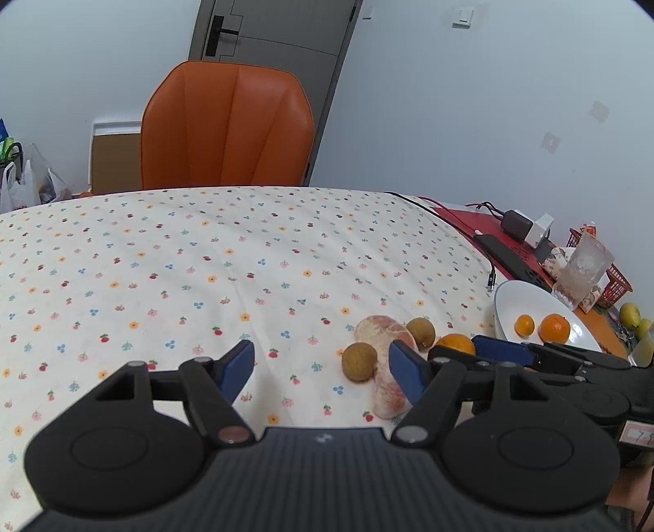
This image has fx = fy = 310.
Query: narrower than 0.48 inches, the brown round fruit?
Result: No.
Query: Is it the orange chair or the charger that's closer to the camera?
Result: charger
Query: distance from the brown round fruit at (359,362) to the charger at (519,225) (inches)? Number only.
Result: 21.4
